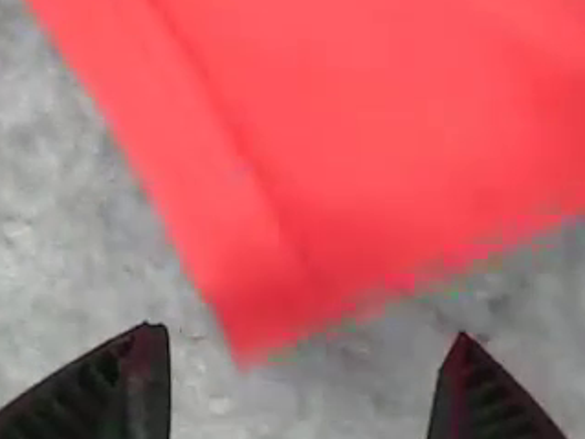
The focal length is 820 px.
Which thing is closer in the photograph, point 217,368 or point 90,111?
point 90,111

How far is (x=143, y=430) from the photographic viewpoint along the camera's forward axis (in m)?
0.117

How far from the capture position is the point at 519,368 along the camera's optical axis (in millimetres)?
160

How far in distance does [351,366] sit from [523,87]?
0.058m

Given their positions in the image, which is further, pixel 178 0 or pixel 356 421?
pixel 356 421

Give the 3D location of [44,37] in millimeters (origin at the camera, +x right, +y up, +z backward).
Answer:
(-39, 29, -128)

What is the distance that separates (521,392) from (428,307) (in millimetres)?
39

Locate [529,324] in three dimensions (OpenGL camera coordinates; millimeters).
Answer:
(43, -19, -156)

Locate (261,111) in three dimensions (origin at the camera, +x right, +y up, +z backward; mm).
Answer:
(-5, 18, -138)

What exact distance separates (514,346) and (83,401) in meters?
0.084

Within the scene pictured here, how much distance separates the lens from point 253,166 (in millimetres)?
141

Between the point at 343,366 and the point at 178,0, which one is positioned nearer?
the point at 178,0

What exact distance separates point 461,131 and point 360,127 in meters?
0.017

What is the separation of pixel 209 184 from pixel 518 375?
70mm

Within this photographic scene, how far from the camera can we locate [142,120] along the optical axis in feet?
0.444

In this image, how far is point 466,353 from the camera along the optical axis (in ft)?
0.413

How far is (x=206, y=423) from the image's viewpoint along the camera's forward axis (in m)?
0.158

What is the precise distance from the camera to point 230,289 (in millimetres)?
148

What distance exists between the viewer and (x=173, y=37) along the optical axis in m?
0.132

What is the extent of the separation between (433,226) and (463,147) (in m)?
0.015

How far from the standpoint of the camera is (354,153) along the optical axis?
14.2 centimetres
